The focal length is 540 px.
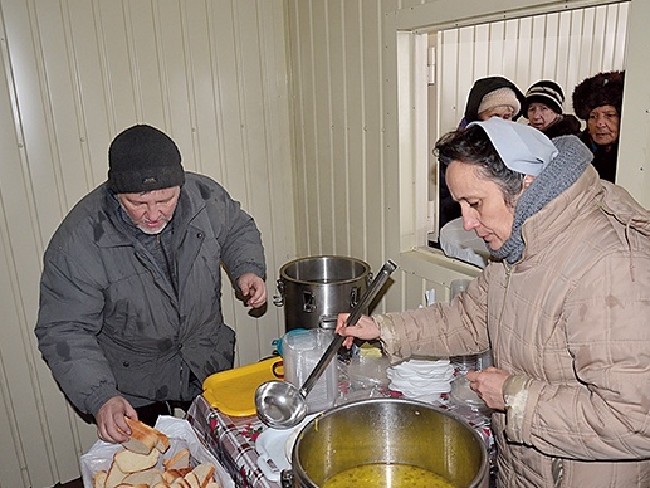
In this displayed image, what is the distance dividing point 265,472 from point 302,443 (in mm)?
148

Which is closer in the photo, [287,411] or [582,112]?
[287,411]

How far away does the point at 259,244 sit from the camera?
2.22 meters

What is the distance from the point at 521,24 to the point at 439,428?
2.56 metres

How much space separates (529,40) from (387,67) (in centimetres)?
131

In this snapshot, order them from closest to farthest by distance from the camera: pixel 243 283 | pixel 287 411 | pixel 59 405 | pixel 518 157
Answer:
pixel 518 157, pixel 287 411, pixel 243 283, pixel 59 405

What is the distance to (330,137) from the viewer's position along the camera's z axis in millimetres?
2655

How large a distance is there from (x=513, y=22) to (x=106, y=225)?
96.1 inches

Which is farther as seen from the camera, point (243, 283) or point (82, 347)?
point (243, 283)

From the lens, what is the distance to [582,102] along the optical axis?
228 cm

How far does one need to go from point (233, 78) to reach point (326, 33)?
21.0 inches

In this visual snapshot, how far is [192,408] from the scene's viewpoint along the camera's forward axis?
164 centimetres

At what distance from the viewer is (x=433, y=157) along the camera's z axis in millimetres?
2333

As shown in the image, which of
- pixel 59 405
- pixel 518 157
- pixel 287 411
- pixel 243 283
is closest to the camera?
pixel 518 157

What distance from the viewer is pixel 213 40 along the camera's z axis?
2642 mm

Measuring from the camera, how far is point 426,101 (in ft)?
7.23

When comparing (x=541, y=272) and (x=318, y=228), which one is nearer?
(x=541, y=272)

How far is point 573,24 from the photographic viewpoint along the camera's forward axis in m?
2.98

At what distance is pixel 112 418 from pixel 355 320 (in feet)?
2.35

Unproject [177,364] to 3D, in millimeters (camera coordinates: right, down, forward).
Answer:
(-553, 451, 2012)

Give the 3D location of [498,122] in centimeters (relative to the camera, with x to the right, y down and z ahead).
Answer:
(34, -24, 108)

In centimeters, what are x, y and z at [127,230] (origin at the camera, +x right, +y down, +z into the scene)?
(-67, -4, 181)

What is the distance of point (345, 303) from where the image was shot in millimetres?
2221
